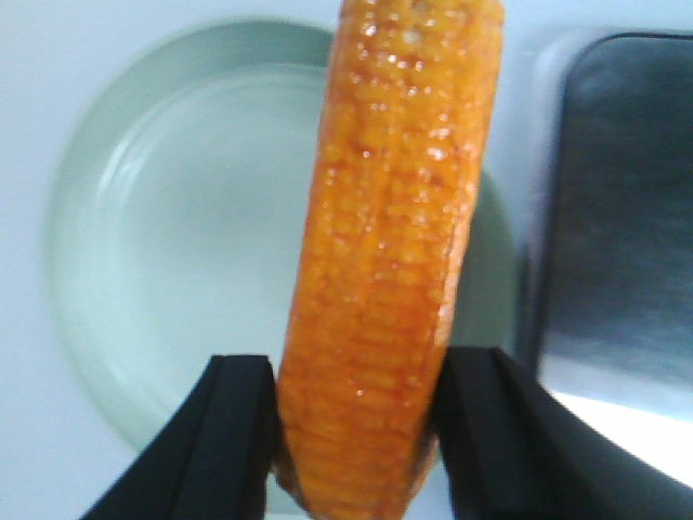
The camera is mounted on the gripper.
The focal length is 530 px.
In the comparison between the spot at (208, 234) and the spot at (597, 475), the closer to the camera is the spot at (597, 475).
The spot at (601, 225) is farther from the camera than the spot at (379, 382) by 67 mm.
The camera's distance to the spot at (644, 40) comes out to 168 mm.
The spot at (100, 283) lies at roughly 244 mm from the camera.
